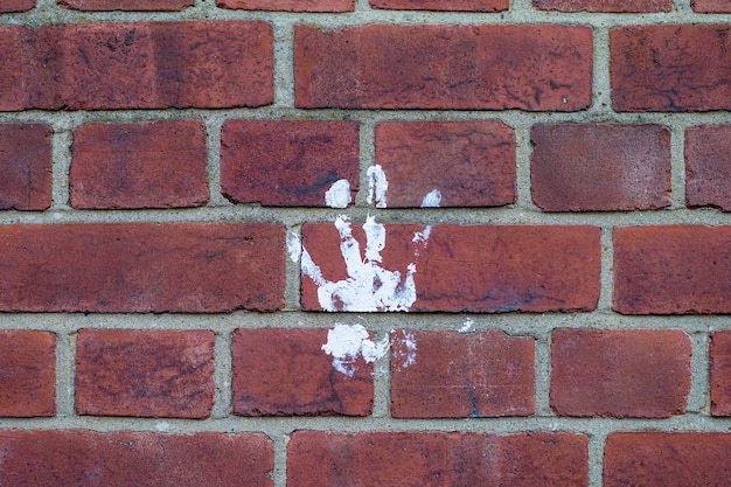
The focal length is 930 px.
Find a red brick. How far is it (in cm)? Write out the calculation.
Location: (444, 67)
Endpoints: (294, 67), (591, 67)
Size in pixels = 591 - 294 = 297 px
True size: about 21.5 cm
Depth = focal length * true size / size in pixels = 930 * 21.5 / 297 = 67.3 cm
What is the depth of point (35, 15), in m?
0.683
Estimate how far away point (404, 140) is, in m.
0.674
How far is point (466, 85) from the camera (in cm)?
67.5
